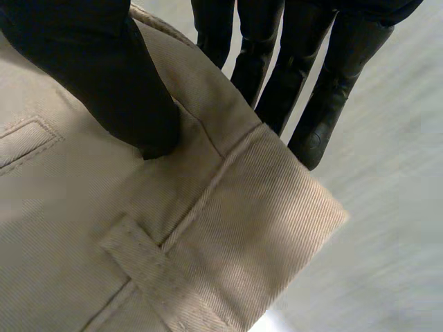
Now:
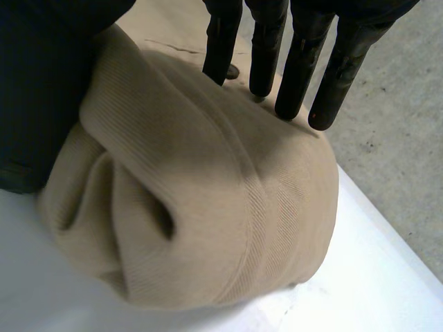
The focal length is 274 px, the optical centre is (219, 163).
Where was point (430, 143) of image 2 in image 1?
[322, 264]
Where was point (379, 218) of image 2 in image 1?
out of view
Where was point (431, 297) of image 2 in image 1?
out of view
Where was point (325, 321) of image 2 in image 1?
out of view
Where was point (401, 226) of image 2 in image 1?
out of view
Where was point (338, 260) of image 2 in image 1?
out of view
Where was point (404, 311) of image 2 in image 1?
out of view
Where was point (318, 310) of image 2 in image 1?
out of view
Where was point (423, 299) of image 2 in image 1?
out of view
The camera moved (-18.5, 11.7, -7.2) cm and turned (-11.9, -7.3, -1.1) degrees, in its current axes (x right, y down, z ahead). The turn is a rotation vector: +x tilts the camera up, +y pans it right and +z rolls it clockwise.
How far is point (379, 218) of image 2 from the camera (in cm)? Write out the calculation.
Same point in image 1: out of view, so can't triangulate
Depth: about 52.0 cm
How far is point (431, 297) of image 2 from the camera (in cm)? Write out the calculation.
Same point in image 1: out of view, so can't triangulate
Depth: about 38.0 cm
